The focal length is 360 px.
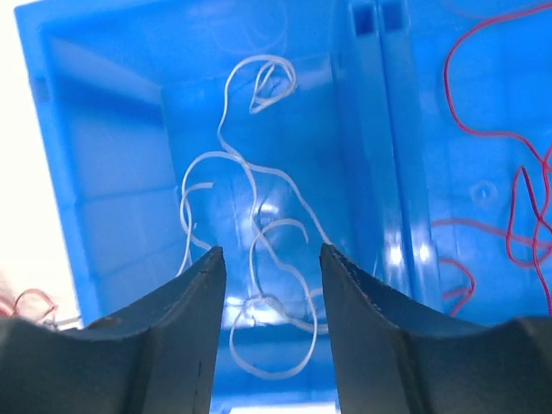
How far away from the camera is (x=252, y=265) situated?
261 millimetres

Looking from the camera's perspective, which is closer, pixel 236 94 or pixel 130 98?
pixel 130 98

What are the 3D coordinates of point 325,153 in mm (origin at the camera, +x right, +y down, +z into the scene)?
(34, -37, 246)

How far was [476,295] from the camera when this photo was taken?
24.3 cm

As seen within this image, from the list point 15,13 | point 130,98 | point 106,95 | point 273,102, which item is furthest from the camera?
point 273,102

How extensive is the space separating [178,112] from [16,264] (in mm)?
192

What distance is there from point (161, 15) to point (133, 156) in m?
0.084

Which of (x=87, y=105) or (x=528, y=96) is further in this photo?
(x=528, y=96)

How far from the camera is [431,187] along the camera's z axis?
0.789ft

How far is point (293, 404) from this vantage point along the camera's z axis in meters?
0.219

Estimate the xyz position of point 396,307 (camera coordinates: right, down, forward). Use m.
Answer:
(0.028, 0.023, 0.082)

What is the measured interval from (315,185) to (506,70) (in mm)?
142

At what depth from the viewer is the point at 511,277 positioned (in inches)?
9.41

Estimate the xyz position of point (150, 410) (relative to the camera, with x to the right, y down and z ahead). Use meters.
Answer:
(-0.024, 0.039, 0.066)

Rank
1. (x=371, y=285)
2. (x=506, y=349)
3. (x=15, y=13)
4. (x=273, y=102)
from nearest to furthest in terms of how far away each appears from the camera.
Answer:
(x=506, y=349) < (x=371, y=285) < (x=15, y=13) < (x=273, y=102)

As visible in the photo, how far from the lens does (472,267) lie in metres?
0.242

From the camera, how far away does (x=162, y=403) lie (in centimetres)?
6.9

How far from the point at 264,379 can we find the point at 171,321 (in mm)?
182

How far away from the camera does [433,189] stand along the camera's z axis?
0.789 ft

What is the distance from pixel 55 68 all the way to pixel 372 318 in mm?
171

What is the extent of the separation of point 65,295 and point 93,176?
0.170 metres

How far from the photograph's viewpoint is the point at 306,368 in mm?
232

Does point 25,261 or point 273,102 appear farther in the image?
point 25,261
